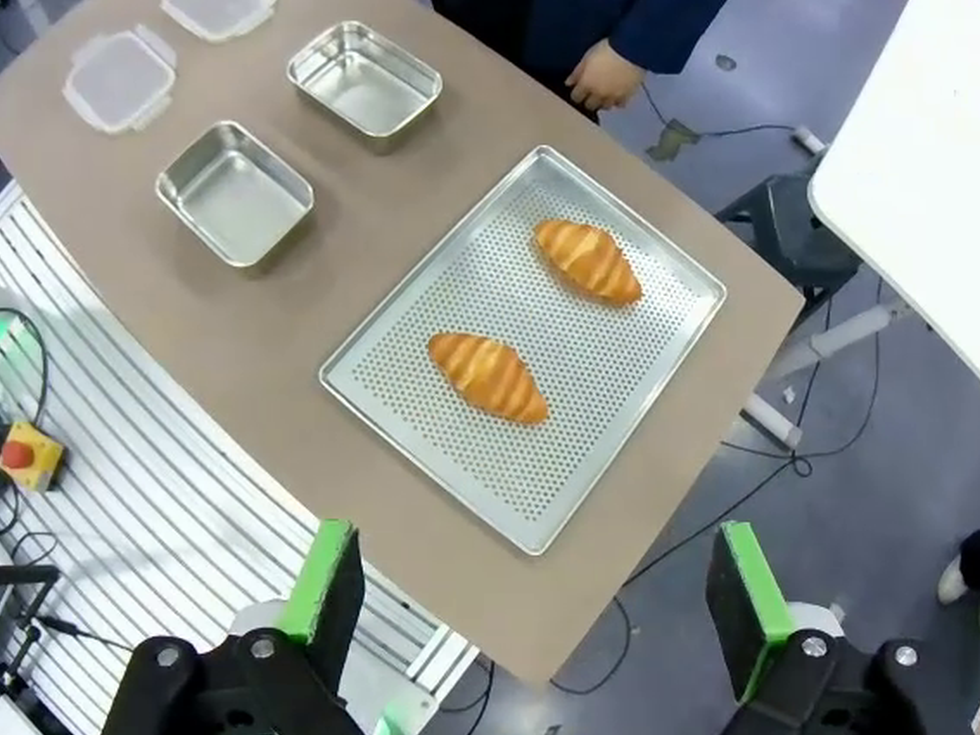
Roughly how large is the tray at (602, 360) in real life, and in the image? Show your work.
Actual size ≈ 30.9 cm
Edge pixels: (426, 256), (634, 428)
Apparent size = √((634 - 426)² + (428 - 256)²) = 270 px
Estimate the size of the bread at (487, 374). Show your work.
Actual size ≈ 13.8 cm
Edge pixels: (429, 345), (545, 403)
Apparent size = √((545 - 429)² + (403 - 345)²) = 130 px
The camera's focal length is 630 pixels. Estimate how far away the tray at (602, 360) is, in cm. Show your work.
Distance = focal length · actual size / apparent size = 630 · 30.9 / 270 = 72.1 cm
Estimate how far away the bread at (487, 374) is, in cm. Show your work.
Distance = focal length · actual size / apparent size = 630 · 13.8 / 130 = 66.9 cm
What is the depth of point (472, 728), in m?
1.380
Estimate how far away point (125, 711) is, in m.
0.067
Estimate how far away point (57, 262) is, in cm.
74.6
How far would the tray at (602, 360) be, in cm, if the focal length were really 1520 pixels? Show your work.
Distance = focal length · actual size / apparent size = 1520 · 30.9 / 270 = 174.0 cm
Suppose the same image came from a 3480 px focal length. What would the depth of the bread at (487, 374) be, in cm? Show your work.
Distance = focal length · actual size / apparent size = 3480 · 13.8 / 130 = 369.4 cm
